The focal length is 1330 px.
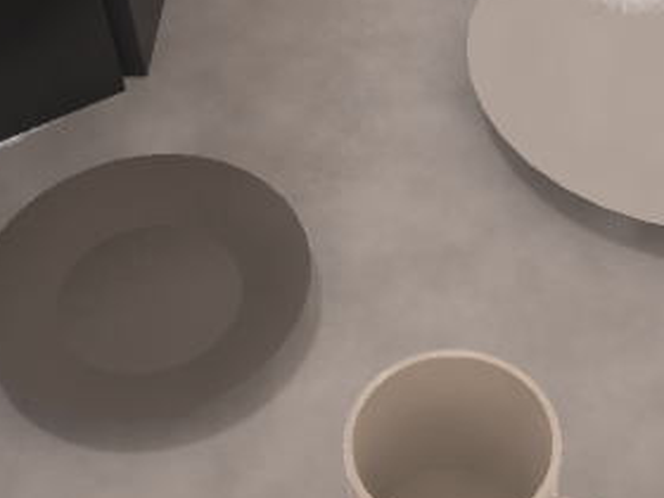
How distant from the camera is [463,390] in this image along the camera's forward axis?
50.7 cm

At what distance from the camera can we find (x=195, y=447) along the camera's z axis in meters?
0.575

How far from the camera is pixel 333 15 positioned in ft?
2.432

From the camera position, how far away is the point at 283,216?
62.8cm

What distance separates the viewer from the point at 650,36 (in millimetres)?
708

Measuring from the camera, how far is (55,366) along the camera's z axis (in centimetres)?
59.4

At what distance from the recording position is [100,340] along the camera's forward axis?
1.997 feet
